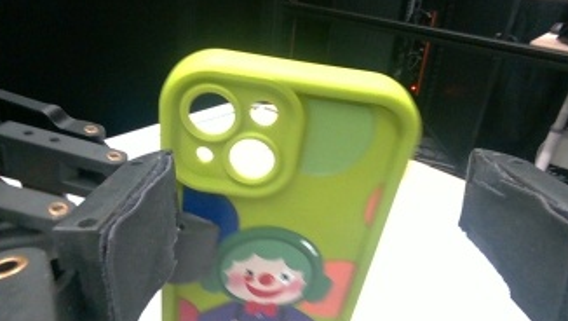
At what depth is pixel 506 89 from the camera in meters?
1.60

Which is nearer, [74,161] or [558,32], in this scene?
[74,161]

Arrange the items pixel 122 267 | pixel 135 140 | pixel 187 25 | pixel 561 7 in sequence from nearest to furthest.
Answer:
pixel 122 267 < pixel 135 140 < pixel 187 25 < pixel 561 7

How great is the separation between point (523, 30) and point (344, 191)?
1619 mm

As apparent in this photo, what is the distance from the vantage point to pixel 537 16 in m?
1.35

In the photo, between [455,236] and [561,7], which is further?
[561,7]

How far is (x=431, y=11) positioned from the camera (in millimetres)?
1802

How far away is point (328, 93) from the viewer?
0.10 meters

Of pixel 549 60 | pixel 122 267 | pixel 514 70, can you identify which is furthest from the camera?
pixel 514 70

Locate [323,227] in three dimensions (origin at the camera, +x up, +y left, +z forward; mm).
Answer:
(-22, -13, 123)

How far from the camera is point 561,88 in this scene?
144.4cm

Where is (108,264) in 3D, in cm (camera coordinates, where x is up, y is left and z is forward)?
(-1.7, 2.8, 6.1)

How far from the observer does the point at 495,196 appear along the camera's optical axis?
3.29 inches

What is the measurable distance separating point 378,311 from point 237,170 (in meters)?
0.24

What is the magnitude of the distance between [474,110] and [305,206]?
1.75m

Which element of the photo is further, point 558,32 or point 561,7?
point 561,7

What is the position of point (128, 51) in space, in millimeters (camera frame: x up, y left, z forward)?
(295, 422, 1013)

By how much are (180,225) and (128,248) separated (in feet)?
0.16

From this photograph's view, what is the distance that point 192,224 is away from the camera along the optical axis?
117mm

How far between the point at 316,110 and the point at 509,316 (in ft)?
0.99

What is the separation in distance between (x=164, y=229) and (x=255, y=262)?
5.5 centimetres

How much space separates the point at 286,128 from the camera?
4.12 inches

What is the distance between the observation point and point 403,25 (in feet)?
3.63
